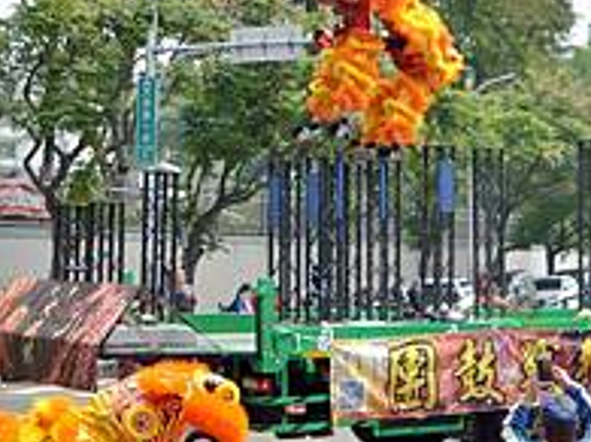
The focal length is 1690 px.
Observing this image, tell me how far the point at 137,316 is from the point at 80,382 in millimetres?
808

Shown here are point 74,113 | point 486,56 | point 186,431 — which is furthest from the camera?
point 486,56

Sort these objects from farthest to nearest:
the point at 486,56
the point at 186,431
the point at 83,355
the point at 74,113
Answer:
1. the point at 486,56
2. the point at 74,113
3. the point at 83,355
4. the point at 186,431

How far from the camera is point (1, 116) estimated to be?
2707 centimetres

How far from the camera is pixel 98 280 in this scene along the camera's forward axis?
49.1 ft

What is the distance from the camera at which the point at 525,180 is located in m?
37.0

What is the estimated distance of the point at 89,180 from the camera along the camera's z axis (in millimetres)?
27421

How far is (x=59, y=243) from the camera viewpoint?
686 inches

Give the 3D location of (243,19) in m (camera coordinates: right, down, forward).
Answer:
(-0.86, -3.35, 28.07)

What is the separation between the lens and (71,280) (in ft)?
48.3

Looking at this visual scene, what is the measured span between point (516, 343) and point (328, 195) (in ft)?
6.60

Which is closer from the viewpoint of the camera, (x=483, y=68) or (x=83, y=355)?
(x=83, y=355)

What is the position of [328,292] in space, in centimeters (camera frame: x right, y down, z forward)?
(28, 61, 1447)

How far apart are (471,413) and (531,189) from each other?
1020 inches

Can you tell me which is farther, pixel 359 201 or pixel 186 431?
pixel 359 201

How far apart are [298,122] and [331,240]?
12737 mm

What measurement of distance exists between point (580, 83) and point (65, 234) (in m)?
30.6

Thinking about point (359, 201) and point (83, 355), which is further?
point (359, 201)

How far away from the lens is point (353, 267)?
15258 mm

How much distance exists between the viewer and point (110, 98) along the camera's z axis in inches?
1049

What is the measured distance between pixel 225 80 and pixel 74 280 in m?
13.0

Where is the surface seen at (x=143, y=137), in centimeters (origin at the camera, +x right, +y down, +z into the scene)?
(-216, -119, 2393)

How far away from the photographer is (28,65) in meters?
27.3
